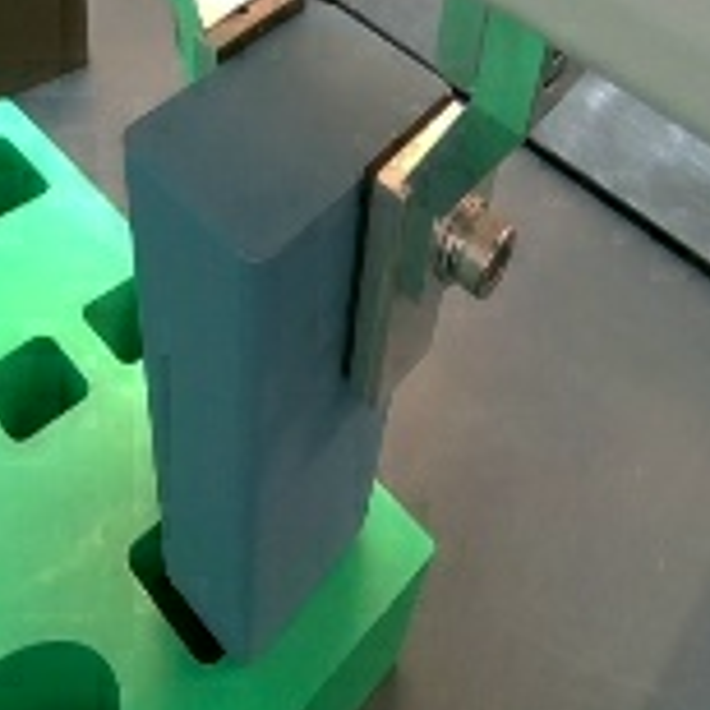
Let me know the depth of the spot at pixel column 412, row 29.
About 47.7 centimetres.
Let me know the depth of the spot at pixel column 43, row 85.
About 39.6 centimetres.
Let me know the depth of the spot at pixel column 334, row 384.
About 14.0 centimetres.
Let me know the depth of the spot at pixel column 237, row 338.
About 11.3 centimetres.
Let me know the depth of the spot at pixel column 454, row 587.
About 25.7 centimetres.
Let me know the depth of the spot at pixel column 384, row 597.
About 19.2 centimetres.
